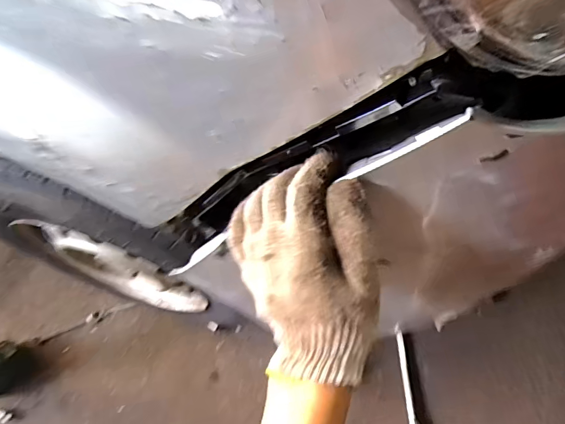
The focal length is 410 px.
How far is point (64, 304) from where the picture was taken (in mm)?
1130

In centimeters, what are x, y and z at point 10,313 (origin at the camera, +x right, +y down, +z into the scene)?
(-79.4, 29.7, 114.0)

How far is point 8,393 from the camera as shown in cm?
100.3

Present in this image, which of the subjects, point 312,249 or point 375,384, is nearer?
point 312,249

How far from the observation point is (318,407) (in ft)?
0.819

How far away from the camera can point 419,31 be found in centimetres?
20.5

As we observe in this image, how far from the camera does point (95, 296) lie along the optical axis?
117.0 centimetres

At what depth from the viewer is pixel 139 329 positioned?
111.1 cm

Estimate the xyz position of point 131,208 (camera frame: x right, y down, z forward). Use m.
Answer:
(-0.134, -0.004, 0.354)

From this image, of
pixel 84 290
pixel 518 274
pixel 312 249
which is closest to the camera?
pixel 312 249

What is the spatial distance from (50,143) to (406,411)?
1005 mm

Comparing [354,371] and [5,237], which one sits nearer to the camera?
[354,371]

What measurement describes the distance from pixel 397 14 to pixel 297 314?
0.173 metres

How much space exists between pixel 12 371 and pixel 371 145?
1.147 metres

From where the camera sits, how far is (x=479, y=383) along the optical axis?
1.063 meters

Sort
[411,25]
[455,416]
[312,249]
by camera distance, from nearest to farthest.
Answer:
[411,25], [312,249], [455,416]

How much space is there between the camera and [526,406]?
1.058m

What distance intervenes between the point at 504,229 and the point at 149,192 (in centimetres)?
26.9

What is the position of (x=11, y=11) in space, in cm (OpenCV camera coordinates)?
(-16.7, -12.4, 24.0)

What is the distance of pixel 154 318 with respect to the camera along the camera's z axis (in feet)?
3.649

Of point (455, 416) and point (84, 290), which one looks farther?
point (84, 290)

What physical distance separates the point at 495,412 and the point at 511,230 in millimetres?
955

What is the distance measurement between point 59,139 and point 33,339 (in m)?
1.018
